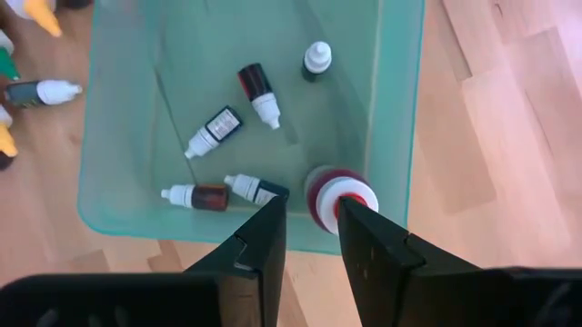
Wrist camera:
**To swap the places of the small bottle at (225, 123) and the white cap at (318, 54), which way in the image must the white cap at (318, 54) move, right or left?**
left

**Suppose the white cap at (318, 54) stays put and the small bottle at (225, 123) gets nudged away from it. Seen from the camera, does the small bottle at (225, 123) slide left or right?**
left

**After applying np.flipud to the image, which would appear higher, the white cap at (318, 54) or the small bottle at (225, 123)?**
the small bottle

